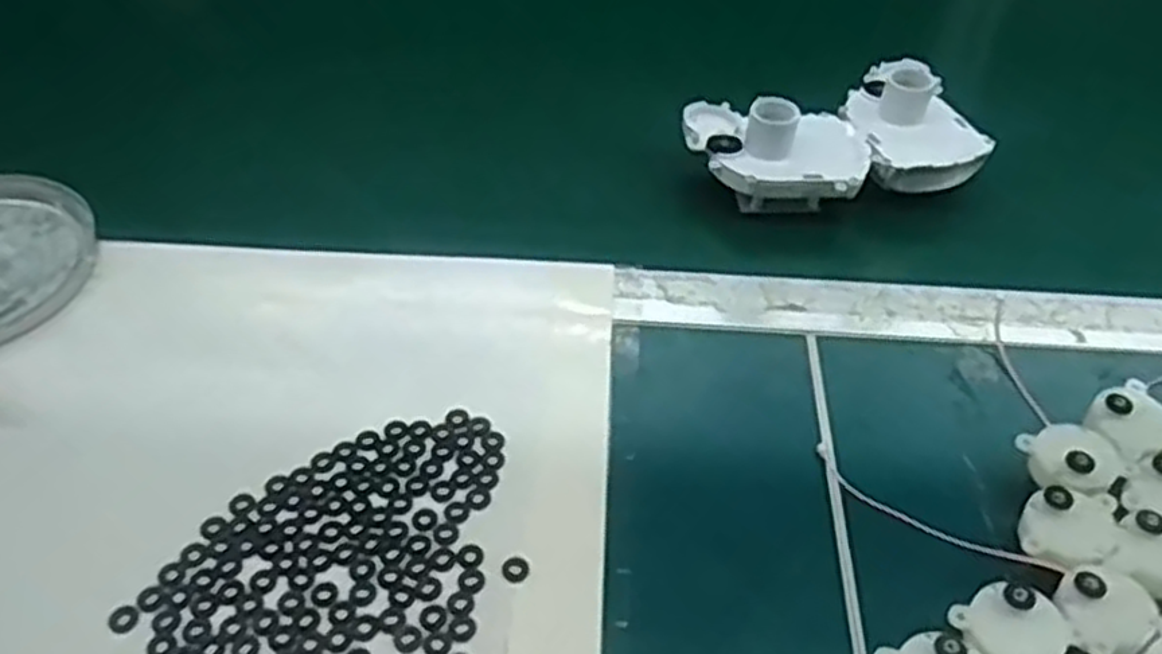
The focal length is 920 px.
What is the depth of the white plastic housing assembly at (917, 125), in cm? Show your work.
Endpoints: (868, 70), (965, 183)
Physical size ~ 8.9 cm
Size in the image = sqrt((965 - 868)**2 + (183 - 70)**2) = 149 px
Distance = focal length * physical size / size in the image = 920 * 8.9 / 149 = 55.0 cm
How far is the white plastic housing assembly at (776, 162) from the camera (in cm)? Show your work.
Endpoints: (686, 147), (868, 144)
Physical size ~ 10.5 cm
Size in the image = sqrt((868 - 686)**2 + (147 - 144)**2) = 182 px
Distance = focal length * physical size / size in the image = 920 * 10.5 / 182 = 53.1 cm
